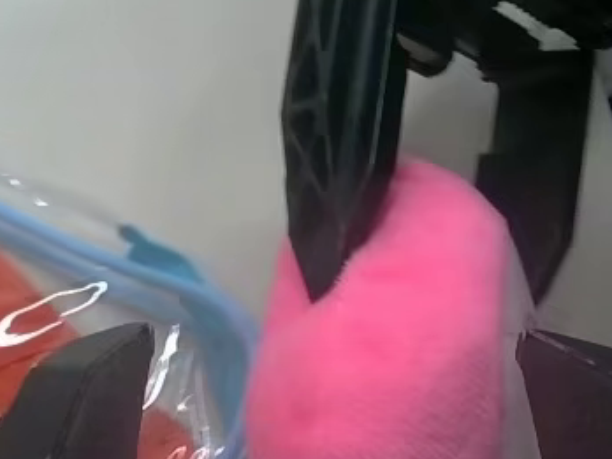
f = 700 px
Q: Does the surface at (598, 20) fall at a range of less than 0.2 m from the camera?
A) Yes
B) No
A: A) Yes
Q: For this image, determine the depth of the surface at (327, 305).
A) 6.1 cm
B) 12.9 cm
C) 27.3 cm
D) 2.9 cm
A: B) 12.9 cm
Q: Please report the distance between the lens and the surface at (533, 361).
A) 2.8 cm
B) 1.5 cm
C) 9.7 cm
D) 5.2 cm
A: C) 9.7 cm
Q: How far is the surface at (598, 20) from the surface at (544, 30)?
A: 1.4 cm.
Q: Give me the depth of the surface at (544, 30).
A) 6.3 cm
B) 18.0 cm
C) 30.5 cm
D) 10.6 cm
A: B) 18.0 cm
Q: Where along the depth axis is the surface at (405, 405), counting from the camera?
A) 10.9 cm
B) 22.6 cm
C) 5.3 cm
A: A) 10.9 cm
